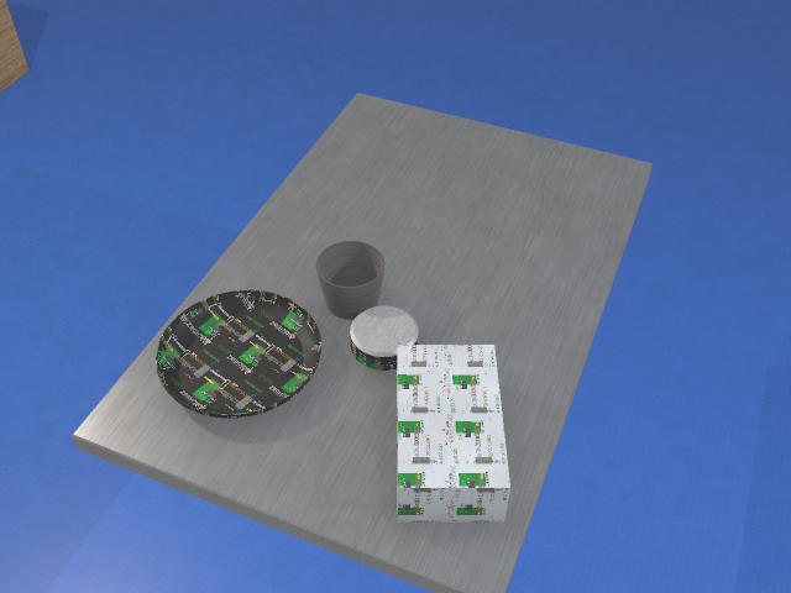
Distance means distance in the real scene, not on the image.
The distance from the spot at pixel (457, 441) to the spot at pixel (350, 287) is 25.9 cm.
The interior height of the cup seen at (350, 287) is 6.5 cm.
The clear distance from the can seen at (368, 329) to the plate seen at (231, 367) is 3.6 cm.
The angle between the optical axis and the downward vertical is 44°.
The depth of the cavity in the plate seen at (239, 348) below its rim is 2.3 cm.
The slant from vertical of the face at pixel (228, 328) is 90°.
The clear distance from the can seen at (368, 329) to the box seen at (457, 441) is 1.4 cm.
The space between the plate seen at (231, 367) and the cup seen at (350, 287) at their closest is 3.1 cm.
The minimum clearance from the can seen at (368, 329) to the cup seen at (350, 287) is 1.0 cm.
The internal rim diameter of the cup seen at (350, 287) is 8.3 cm.
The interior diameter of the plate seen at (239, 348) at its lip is 19.7 cm.
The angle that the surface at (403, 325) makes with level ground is 0°.
